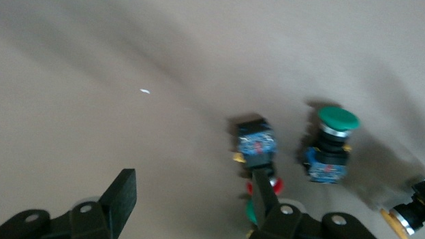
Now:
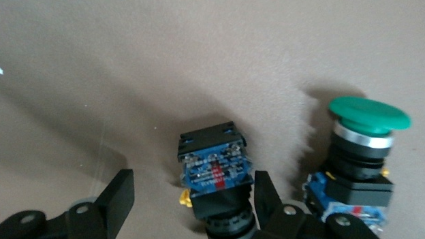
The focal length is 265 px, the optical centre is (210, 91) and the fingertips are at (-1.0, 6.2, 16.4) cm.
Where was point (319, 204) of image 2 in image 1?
[309, 163]
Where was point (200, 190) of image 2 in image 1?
[248, 153]
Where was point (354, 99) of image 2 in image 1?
[332, 109]
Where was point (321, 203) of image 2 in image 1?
[310, 163]
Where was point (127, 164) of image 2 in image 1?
[206, 141]
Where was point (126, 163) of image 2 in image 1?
[206, 140]
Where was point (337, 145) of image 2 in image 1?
[321, 134]
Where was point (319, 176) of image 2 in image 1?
[311, 149]
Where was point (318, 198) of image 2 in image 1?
[309, 160]
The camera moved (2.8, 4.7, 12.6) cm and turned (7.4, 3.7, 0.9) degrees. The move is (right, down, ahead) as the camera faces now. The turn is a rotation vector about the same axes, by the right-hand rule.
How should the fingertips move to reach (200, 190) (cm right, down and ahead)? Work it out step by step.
In image 1: (248, 153)
Lens distortion: small
With the camera's turn undone = (248, 153) rotated by (-7.4, -3.7, -0.9) degrees = (233, 189)
Shift in x = 233 - 200 = 33 px
Pixels from centre = 233 - 210 = 23 px
Depth = (focal length × move right - pixels from centre × move ahead) / shift = (265 × 2.8 - 23 × 12.6) / 33 = (742 - 289.8) / 33 = 452.2 / 33 = 13.7 cm
Right of the camera = (x - centre x) × depth / focal length = (200 - 210) × 13.7 / 265 = -0.5 cm
Down from the camera = (y - centre y) × depth / focal length = (190 - 91) × 13.7 / 265 = 5.1 cm
Offset = (right, down, depth) - fingertips = (-0.5, 5.1, 13.7) - (-1.0, 6.2, 16.4) = (0.5, -1.1, -2.7) cm
Between the fingers? maybe
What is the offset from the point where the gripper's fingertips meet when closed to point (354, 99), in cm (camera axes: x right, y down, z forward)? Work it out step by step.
In image 1: (332, 109)
Lens distortion: small
With the camera's turn undone = (332, 109) rotated by (-7.4, -3.7, -0.9) degrees = (314, 141)
Shift in y = 141 - 99 = 42 px
Pixels from centre = 141 - 91 = 50 px
Depth = (focal length × move down - pixels from centre × move ahead) / shift = (265 × 4.7 - 50 × 12.6) / 42 = (1245.5 - 630) / 42 = 615.5 / 42 = 14.7 cm
Right of the camera = (x - centre x) × depth / focal length = (354 - 210) × 14.7 / 265 = 8.0 cm
Down from the camera = (y - centre y) × depth / focal length = (99 - 91) × 14.7 / 265 = 0.4 cm
Offset = (right, down, depth) - fingertips = (8.0, 0.4, 14.7) - (-1.0, 6.2, 16.4) = (9.0, -5.8, -1.7) cm
Between the fingers? no
